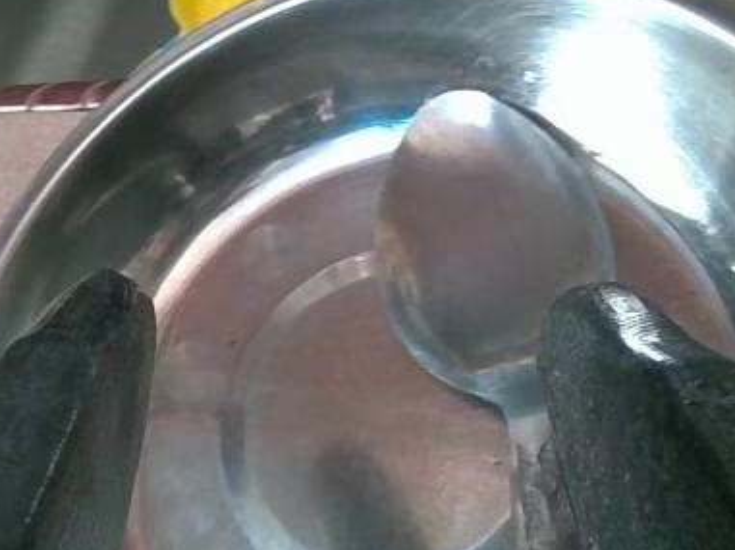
nearer the camera, the spot at pixel <83, 99> or the spot at pixel <301, 400>: The spot at pixel <301, 400>.
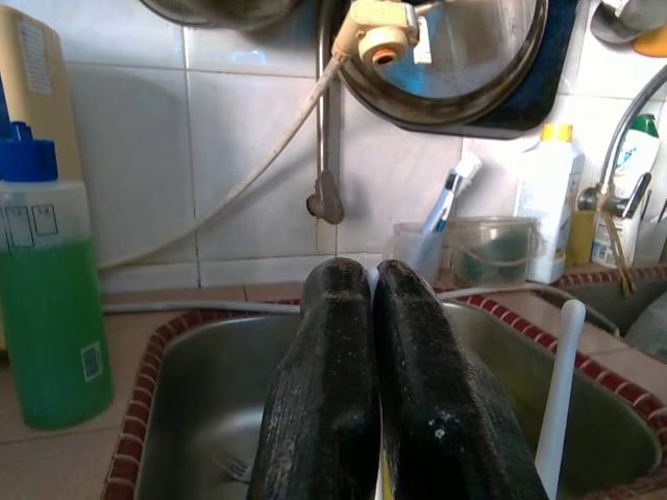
nearer the camera, the spot at pixel <286, 380> or the spot at pixel <515, 270>: The spot at pixel <286, 380>.
